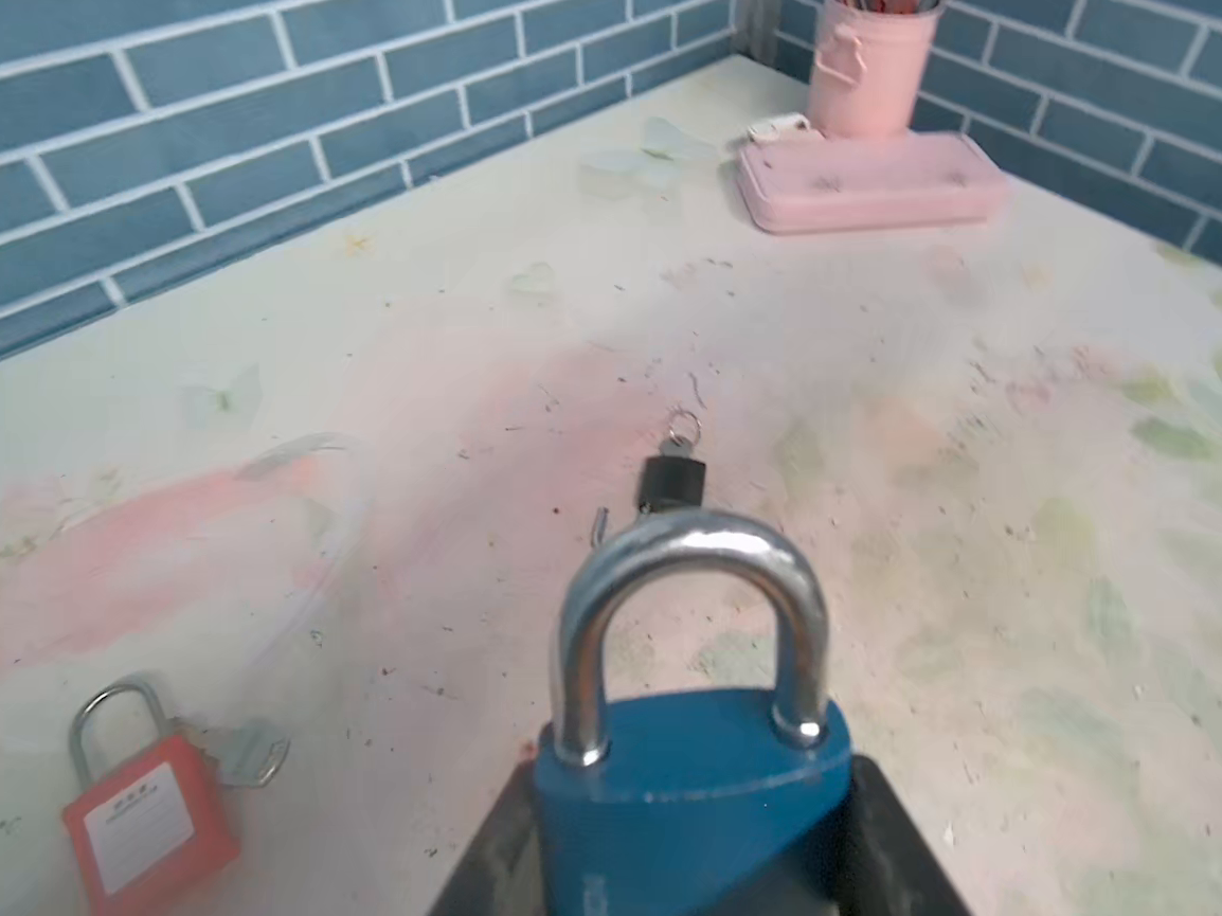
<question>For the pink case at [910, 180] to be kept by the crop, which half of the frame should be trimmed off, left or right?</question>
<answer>left</answer>
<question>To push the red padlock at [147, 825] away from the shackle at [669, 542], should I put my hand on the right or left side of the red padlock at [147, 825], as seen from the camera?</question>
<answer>right</answer>
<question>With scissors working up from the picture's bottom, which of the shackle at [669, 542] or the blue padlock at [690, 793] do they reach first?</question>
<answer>the blue padlock</answer>
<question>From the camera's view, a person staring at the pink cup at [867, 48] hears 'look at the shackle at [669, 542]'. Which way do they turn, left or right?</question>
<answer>left</answer>
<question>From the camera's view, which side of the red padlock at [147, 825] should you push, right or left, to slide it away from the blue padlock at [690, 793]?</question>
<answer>right</answer>
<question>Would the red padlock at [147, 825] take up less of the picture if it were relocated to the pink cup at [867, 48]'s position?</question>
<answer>yes</answer>
